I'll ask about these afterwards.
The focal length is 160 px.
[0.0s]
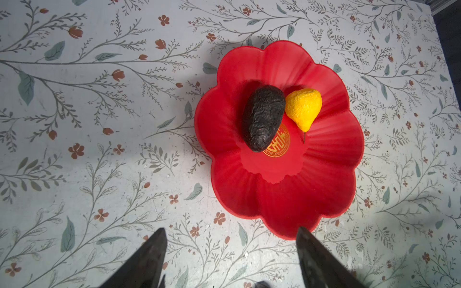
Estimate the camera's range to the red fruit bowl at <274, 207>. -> 22.5cm
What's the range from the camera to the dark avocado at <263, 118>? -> 21.2cm
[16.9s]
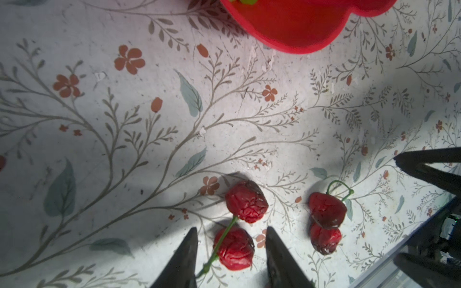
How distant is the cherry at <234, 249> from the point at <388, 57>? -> 26.3cm
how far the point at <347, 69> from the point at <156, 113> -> 19.2cm
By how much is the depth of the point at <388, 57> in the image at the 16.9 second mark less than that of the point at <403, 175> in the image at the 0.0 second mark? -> 13.7cm
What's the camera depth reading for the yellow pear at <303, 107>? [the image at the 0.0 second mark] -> 23.6cm
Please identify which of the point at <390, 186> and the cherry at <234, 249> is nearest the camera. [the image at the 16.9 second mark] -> the cherry at <234, 249>
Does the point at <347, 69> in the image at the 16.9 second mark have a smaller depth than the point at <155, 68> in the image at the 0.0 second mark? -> yes
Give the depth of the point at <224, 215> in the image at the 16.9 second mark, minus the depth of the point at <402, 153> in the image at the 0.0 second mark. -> -20.8cm
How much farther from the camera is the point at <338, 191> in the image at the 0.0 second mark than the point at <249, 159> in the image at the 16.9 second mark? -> 10.2cm
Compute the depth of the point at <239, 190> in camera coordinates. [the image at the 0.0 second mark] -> 21.7cm
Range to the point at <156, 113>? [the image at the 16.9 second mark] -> 11.0cm
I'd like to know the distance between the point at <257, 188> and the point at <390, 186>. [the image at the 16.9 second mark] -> 21.6cm
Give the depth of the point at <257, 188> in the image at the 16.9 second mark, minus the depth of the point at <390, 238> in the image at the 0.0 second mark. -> -17.2cm
